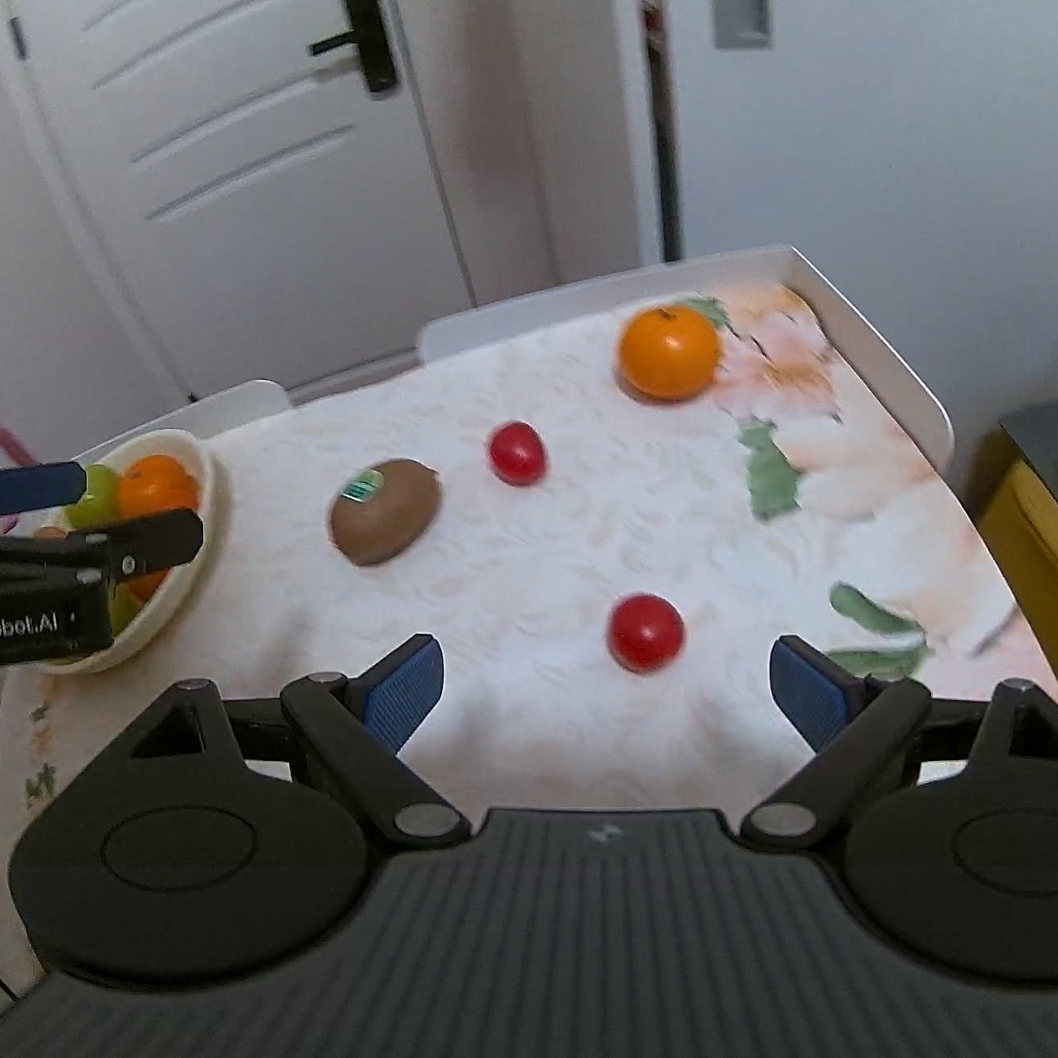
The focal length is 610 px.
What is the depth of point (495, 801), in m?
0.223
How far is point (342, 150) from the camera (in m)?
0.953
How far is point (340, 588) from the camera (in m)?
0.297
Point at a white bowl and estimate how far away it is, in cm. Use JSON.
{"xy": [163, 442], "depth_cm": 35.8}
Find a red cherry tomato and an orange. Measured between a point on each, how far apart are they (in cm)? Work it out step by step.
Red cherry tomato: at (646, 630), depth: about 23.9 cm
Orange: at (669, 351), depth: about 33.0 cm
Offset in the image plane: about 13.6 cm
Depth offset = 33.0 - 23.9 = 9.1 cm
Total distance = sqrt(offset in the image plane^2 + depth offset^2) = sqrt(13.6^2 + 9.1^2) = 16.4 cm
